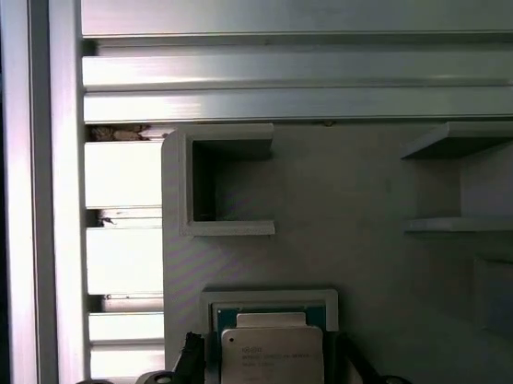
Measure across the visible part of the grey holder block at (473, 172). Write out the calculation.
Actual size ≈ 3.8 cm
Edge pixels: (473, 122), (474, 230)
Apparent size = √((474 − 473)² + (230 − 122)²) = 108 px
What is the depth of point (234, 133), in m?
0.126
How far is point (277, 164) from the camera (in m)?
0.163
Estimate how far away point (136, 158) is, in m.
0.169
